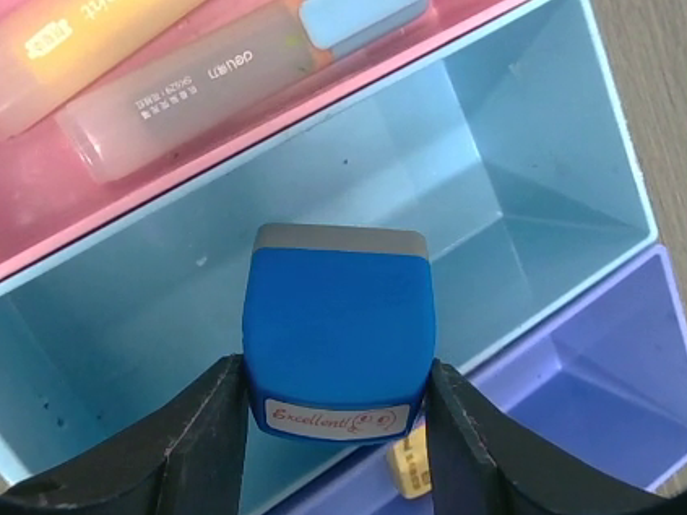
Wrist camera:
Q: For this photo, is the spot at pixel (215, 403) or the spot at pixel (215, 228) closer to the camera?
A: the spot at pixel (215, 403)
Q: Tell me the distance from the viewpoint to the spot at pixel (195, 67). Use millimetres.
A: around 179 mm
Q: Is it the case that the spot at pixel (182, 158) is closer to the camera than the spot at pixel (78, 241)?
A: no
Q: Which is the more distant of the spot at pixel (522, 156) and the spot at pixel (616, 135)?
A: the spot at pixel (522, 156)
